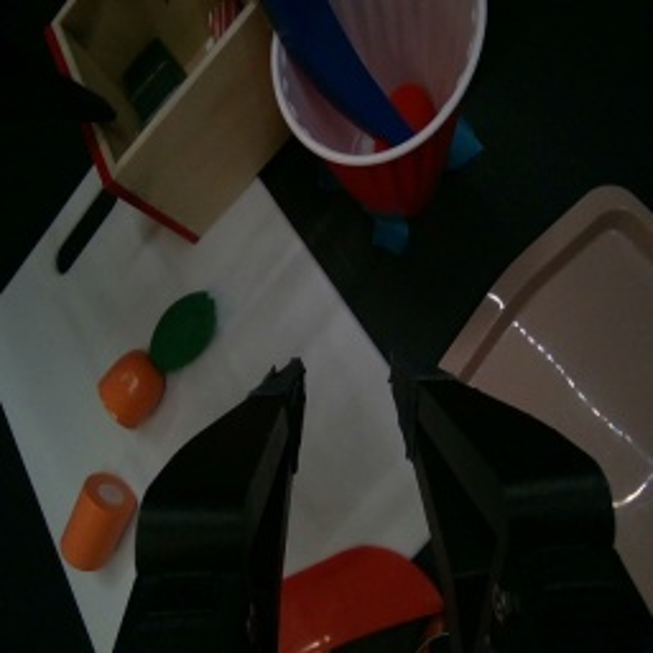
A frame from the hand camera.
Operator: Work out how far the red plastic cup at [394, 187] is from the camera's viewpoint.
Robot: The red plastic cup at [394, 187] sits about 21.1 cm away.
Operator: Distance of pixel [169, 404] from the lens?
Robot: 30.5 cm, roughly.
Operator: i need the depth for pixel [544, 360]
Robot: It's roughly 23.6 cm from the lens.
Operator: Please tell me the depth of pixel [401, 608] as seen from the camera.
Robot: Close to 23.4 cm.
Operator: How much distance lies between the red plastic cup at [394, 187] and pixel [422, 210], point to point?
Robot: It's about 6.5 cm.
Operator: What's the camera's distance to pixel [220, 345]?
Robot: Maybe 30.0 cm.
